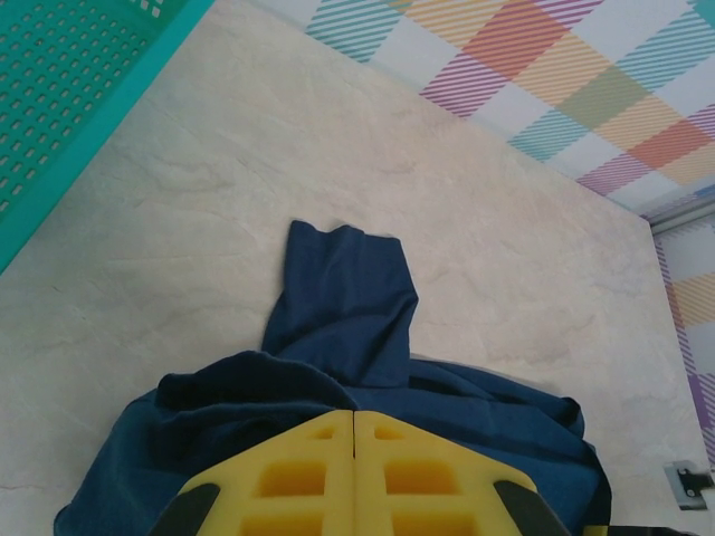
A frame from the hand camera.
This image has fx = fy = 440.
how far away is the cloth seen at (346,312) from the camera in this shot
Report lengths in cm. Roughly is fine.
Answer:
It's about 41 cm away.
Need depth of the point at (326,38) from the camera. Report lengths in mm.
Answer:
That's 526 mm.
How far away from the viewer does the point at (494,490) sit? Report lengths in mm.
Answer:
The point at (494,490) sits about 60 mm away.
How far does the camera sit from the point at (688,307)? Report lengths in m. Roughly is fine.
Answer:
Its depth is about 0.80 m.
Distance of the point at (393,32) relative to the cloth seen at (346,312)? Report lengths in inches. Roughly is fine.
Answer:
14 in
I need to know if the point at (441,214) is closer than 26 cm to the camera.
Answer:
No.
